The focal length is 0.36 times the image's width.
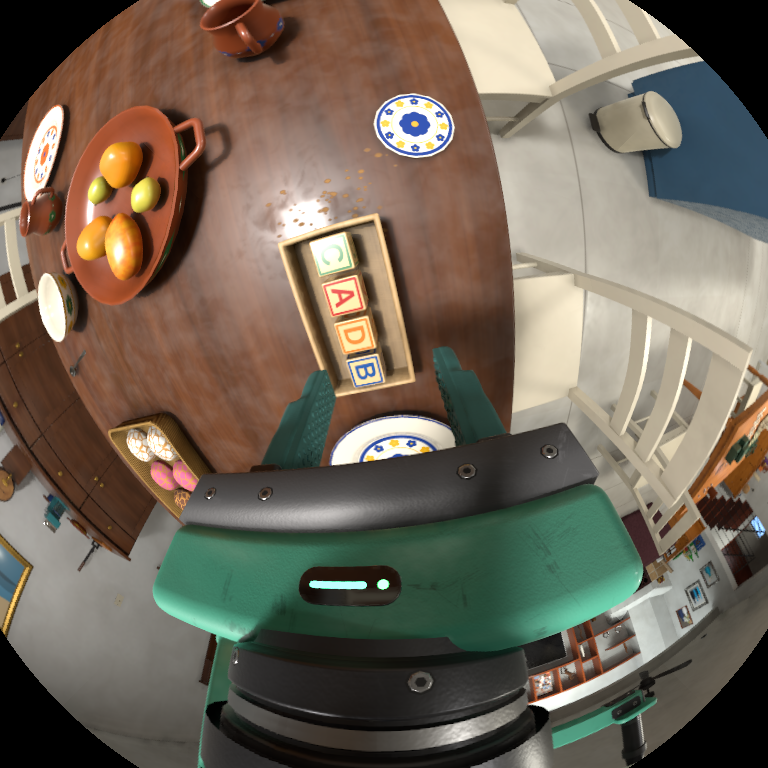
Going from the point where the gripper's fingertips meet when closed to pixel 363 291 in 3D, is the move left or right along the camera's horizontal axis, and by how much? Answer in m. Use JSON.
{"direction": "left", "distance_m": 0.021}

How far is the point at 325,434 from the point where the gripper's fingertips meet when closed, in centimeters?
4.7

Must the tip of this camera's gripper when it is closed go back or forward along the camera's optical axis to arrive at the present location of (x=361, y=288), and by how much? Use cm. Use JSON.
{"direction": "forward", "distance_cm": 11.9}

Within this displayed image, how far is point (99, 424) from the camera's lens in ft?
1.478

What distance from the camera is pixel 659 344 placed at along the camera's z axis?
3.658ft

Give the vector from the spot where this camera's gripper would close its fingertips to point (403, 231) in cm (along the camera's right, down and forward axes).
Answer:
(2.3, -16.7, 12.5)

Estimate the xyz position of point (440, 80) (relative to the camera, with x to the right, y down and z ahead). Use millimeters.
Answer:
(65, -350, 171)

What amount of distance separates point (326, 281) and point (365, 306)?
0.050m

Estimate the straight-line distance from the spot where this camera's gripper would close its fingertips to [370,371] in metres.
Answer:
0.168

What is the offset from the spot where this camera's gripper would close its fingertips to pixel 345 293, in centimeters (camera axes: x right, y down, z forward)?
(-3.9, -8.8, 12.0)

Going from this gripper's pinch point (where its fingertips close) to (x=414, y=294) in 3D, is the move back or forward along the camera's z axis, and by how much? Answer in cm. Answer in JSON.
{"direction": "forward", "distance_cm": 16.5}

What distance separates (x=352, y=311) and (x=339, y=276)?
4.3cm

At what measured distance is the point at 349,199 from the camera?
0.846ft

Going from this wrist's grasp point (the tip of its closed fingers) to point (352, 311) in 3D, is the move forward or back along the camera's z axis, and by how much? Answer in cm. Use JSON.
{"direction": "forward", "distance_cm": 13.0}

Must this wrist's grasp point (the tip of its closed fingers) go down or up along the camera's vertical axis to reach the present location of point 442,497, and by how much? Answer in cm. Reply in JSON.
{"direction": "down", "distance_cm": 2.9}

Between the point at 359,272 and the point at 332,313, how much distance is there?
0.178 feet

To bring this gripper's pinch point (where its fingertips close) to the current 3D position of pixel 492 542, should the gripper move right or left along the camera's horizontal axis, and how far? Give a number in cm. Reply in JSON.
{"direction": "right", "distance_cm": 2.1}

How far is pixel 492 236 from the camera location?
0.276 m

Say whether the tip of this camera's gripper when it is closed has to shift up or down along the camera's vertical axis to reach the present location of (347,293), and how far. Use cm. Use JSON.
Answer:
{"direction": "up", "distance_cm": 8.8}

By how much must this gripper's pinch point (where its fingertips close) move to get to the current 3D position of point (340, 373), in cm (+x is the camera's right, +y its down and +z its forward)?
(-5.8, -0.9, 21.5)
